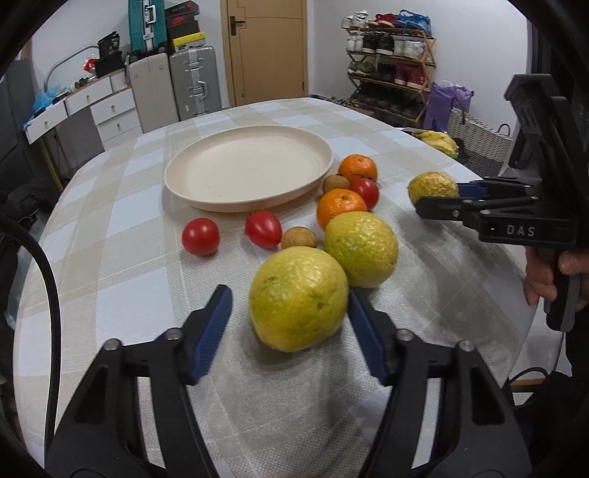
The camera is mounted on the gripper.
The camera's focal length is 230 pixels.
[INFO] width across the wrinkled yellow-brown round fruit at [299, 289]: 55 millimeters.
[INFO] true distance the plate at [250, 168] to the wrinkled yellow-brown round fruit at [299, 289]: 245 millimeters.
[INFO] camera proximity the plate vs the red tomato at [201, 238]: The red tomato.
